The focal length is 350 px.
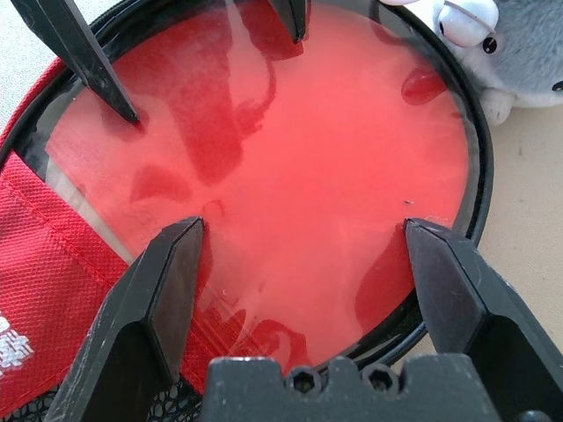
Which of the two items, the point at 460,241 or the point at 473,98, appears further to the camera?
the point at 473,98

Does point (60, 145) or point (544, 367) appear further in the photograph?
point (60, 145)

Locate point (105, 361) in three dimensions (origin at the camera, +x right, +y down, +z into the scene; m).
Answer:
(-0.031, 0.028, 0.063)

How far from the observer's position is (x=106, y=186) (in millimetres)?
126

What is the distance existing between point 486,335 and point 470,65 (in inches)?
4.71

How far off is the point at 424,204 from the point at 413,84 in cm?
5.4

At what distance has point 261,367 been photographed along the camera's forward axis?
60mm

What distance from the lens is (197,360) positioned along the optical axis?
10.6 centimetres

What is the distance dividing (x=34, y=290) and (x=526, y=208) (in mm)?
177

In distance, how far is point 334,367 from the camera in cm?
5.9

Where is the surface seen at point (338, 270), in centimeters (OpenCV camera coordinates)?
(2.1, 2.1, 11.8)

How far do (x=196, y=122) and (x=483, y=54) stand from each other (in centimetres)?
12.1

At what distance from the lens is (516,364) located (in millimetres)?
70

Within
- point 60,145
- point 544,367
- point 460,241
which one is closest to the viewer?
point 544,367

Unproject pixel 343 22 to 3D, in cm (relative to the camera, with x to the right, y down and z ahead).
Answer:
(3.0, -8.4, 15.4)

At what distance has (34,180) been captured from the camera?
0.397 feet

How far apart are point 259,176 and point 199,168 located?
2.3 centimetres

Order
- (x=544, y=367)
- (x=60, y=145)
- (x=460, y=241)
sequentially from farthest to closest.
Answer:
(x=60, y=145), (x=460, y=241), (x=544, y=367)

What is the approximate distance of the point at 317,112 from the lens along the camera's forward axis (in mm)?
138

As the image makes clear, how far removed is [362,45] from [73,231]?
136 mm

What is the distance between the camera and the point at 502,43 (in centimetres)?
13.5

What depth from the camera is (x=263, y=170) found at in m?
0.13

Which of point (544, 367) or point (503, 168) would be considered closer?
point (544, 367)
